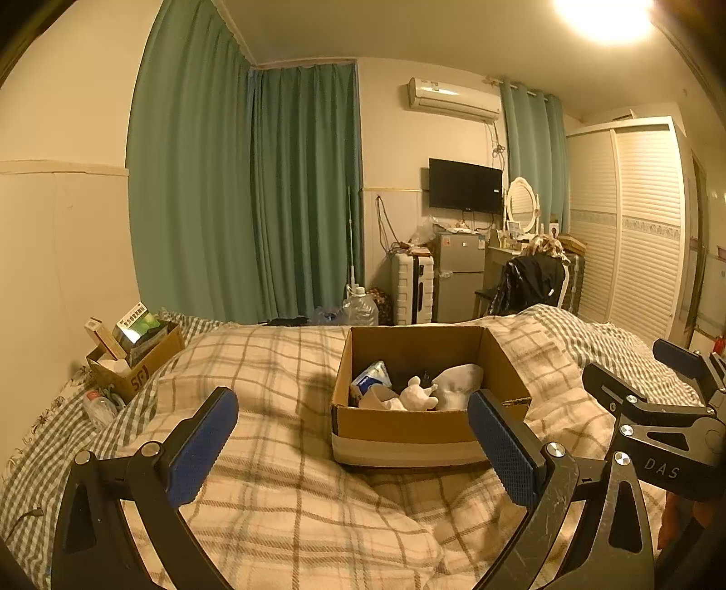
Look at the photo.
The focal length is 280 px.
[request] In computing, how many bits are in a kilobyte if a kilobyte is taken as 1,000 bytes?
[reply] 8,000 bits
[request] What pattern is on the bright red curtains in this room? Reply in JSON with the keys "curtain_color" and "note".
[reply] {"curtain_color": "teal green", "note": "The curtains are not red; they are plain teal green with no obvious pattern."}
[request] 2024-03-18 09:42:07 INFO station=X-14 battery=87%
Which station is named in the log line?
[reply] The log line names station X-14.
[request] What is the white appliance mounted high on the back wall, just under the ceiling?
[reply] An air conditioner
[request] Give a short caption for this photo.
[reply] Gripper's view of a box on a bed
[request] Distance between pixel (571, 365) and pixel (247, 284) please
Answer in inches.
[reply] Just about 81.5 in.
